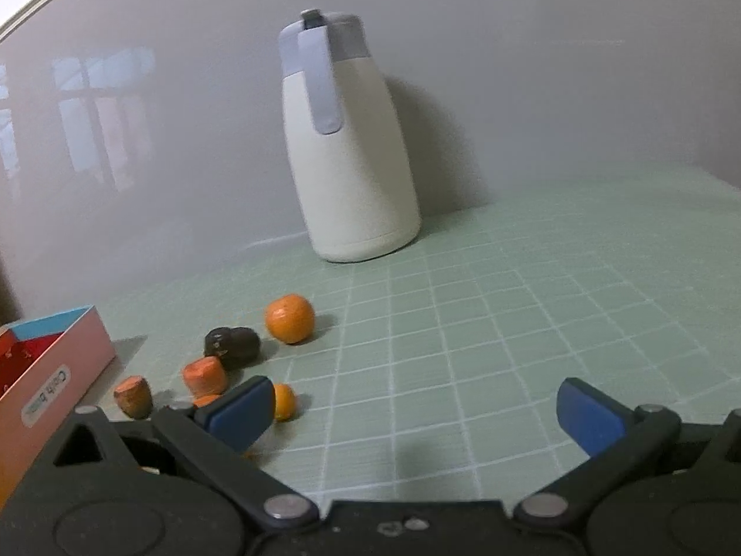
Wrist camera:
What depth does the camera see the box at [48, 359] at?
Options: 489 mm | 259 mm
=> 259 mm
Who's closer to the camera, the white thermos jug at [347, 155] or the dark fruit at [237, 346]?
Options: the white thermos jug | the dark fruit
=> the dark fruit
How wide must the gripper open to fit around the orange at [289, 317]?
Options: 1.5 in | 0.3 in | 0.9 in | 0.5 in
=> 1.5 in
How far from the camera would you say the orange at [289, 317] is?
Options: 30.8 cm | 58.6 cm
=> 30.8 cm
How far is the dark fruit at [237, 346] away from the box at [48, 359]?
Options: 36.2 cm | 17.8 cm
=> 17.8 cm
